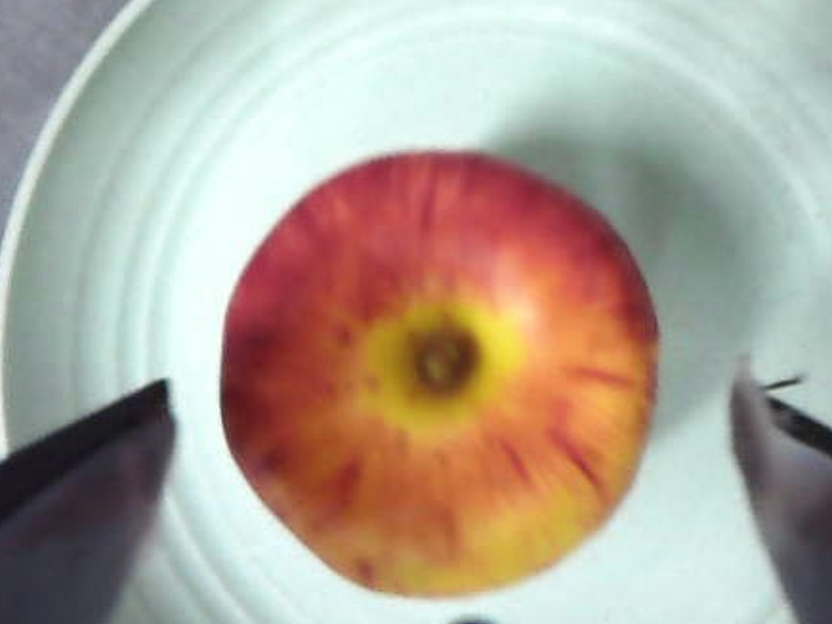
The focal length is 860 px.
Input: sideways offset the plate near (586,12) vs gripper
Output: right: 3 centimeters
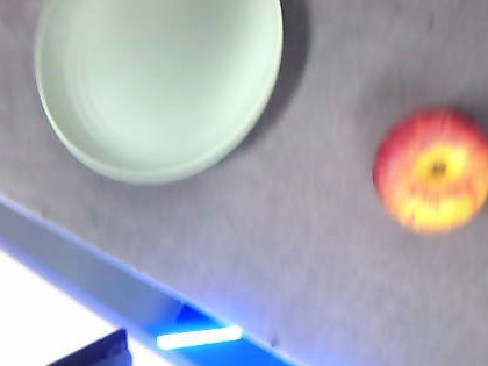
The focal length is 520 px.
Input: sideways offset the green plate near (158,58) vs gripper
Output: left: 12 centimeters
